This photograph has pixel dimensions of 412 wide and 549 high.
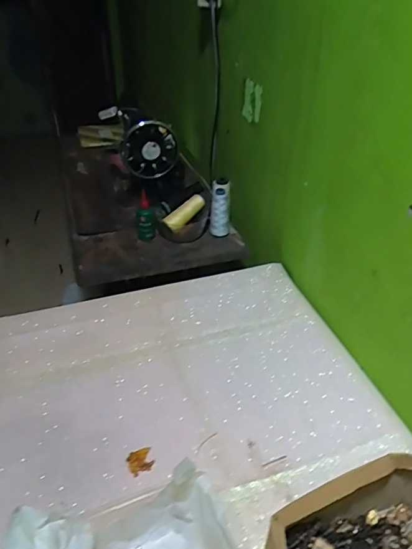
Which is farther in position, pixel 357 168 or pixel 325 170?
pixel 325 170

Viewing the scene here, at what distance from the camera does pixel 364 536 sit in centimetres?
47.9

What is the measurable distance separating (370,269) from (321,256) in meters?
0.151

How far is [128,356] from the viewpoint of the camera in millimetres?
733

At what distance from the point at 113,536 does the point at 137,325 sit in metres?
0.362

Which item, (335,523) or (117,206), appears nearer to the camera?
(335,523)

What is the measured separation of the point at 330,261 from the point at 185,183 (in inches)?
19.13

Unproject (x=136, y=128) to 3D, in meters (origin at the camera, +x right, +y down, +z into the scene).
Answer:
(-0.153, -0.321, 0.946)

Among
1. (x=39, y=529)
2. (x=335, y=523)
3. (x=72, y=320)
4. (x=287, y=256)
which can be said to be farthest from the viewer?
(x=287, y=256)

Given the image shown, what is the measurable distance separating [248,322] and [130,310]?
22.3cm

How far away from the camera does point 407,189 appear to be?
53.5 centimetres

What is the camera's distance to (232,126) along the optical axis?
1034 millimetres

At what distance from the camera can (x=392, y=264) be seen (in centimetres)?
58.8

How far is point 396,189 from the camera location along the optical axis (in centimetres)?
55.4

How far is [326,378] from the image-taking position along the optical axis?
0.694 m

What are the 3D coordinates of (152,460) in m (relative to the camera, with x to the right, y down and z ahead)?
(-0.073, 0.252, 0.583)

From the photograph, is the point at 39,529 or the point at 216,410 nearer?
the point at 39,529

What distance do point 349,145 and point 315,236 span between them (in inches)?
7.38

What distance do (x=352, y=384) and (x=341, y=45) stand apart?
0.502 metres

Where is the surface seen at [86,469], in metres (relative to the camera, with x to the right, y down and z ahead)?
(-0.160, 0.260, 0.573)

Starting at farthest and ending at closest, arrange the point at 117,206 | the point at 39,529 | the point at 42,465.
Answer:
the point at 117,206, the point at 42,465, the point at 39,529

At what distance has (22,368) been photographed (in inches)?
28.16

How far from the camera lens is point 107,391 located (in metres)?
0.675
